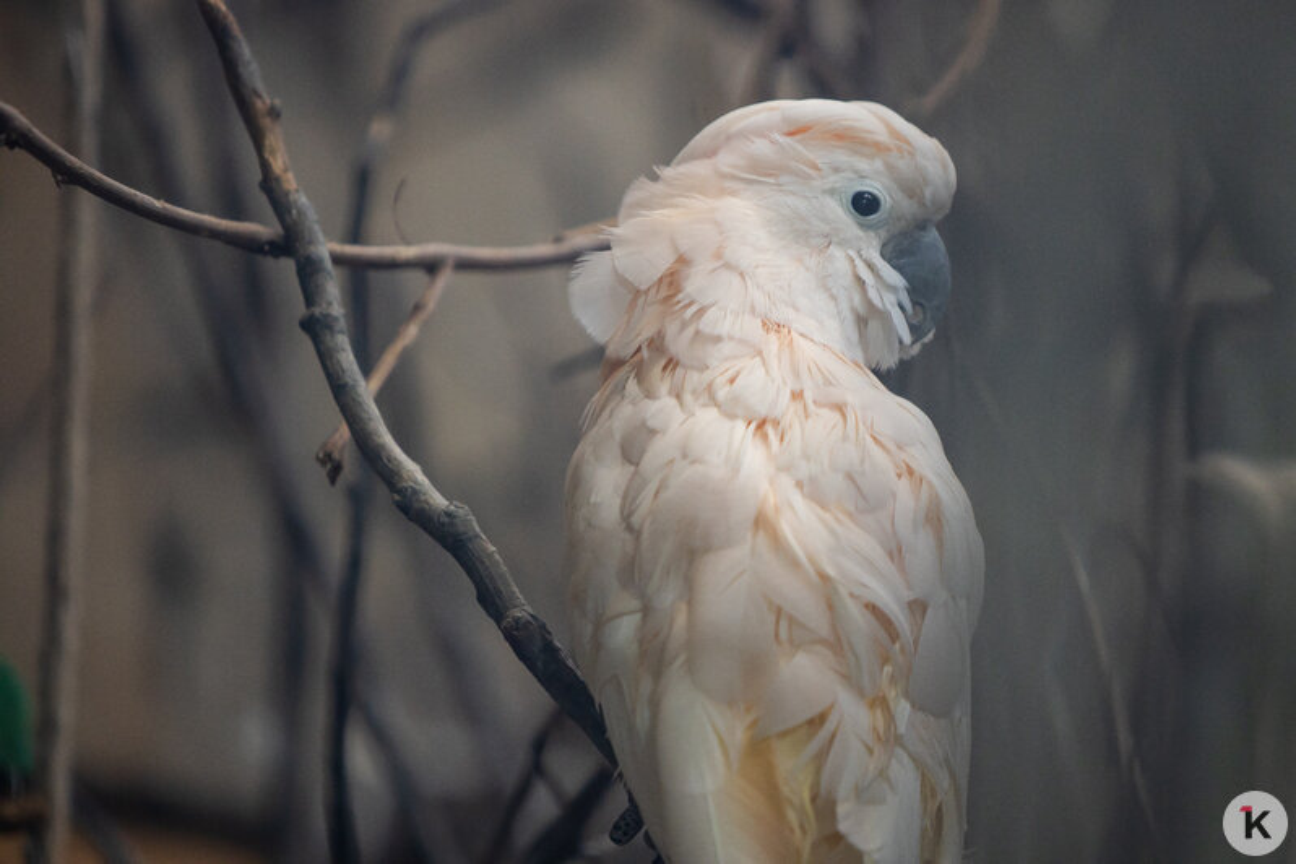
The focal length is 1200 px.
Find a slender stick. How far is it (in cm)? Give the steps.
Position in the image: (387, 364)
Opposite edges: (325, 473), (452, 259)
Apparent span = sqrt((452 - 325)^2 + (473 - 259)^2) = 249 px
Real span: about 11.4 cm
Distance = focal length * real span / apparent span = 1200 * 11.4 / 249 = 54.9 cm
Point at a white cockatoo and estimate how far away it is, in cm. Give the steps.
Position in the image: (775, 496)
Opposite edges: (762, 106), (788, 859)
Apparent span = sqrt((788 - 762)^2 + (859 - 106)^2) = 753 px
Real span: about 28.1 cm
Distance = focal length * real span / apparent span = 1200 * 28.1 / 753 = 44.8 cm
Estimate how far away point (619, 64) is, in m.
0.615
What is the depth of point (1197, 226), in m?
0.474
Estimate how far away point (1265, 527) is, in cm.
46.1
